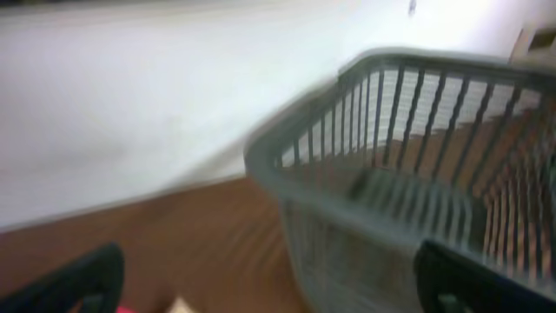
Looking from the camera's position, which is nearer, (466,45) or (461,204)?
(461,204)

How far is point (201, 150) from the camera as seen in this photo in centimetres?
62.5

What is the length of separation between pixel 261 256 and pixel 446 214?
1.141 ft

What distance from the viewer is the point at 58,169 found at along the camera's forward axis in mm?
559

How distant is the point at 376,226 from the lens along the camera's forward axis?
0.23 meters

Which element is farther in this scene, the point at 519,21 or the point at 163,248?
the point at 519,21

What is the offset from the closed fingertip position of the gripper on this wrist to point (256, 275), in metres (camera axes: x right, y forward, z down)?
(-0.035, 0.370, 0.162)

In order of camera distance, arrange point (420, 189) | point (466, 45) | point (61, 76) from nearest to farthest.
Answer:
point (61, 76) < point (420, 189) < point (466, 45)

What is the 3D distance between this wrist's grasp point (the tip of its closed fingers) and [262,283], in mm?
396

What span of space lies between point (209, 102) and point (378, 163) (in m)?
0.38

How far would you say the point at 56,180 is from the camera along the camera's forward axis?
0.57 meters

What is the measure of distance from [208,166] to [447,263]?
23.99 inches

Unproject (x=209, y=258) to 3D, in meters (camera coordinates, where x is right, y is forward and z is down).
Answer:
(-0.122, 0.497, 0.180)

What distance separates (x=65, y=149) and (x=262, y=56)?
0.42 meters

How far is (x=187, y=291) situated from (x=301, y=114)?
336 millimetres

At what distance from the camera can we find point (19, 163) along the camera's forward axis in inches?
20.97

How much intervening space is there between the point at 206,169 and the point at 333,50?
1.256 feet

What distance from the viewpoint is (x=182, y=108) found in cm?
56.3

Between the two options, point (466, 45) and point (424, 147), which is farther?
point (466, 45)

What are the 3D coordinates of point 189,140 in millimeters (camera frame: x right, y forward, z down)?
(-190, 603, -35)

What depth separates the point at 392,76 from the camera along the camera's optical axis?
0.51 meters

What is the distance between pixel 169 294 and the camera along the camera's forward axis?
17.58 inches

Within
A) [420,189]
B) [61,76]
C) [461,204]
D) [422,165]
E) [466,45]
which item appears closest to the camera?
[61,76]

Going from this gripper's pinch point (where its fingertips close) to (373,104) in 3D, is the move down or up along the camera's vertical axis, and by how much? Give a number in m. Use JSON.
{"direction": "up", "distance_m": 0.131}

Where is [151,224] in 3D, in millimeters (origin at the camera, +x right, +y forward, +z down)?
(-259, 573, 139)

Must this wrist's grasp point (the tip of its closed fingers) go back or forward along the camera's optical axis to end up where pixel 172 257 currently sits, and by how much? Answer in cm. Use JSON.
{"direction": "forward", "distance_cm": 40.9}

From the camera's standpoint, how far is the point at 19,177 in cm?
54.6
